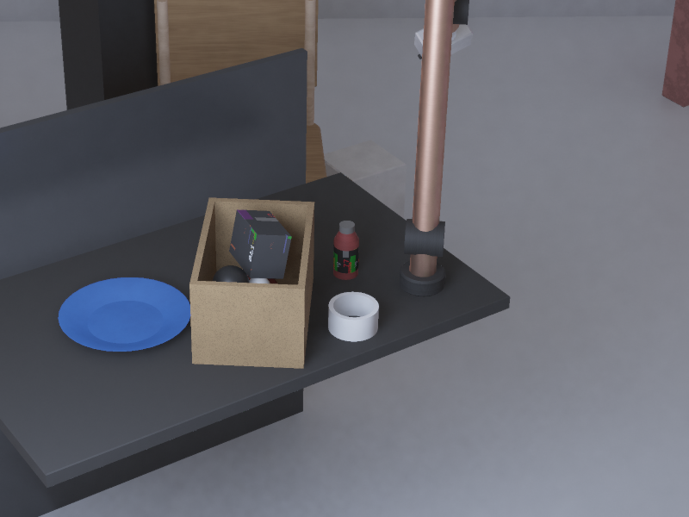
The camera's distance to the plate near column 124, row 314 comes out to 3.0m.
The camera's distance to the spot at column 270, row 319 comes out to 2.8m.
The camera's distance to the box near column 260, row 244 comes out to 2.8m.
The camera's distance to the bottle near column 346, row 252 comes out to 3.1m.
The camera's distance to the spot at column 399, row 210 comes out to 4.6m.
